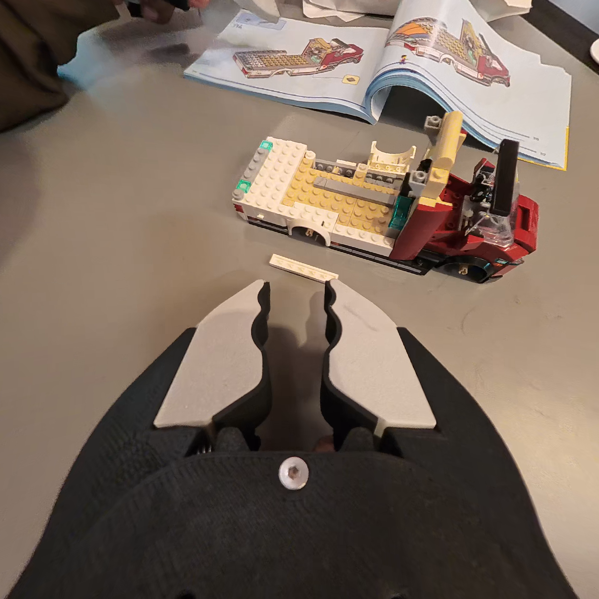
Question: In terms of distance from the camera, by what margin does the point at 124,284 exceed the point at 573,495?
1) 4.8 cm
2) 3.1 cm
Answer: 1

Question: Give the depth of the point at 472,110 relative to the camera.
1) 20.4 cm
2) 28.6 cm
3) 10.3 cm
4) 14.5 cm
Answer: 1

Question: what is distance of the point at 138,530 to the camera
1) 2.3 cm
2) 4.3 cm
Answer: 2

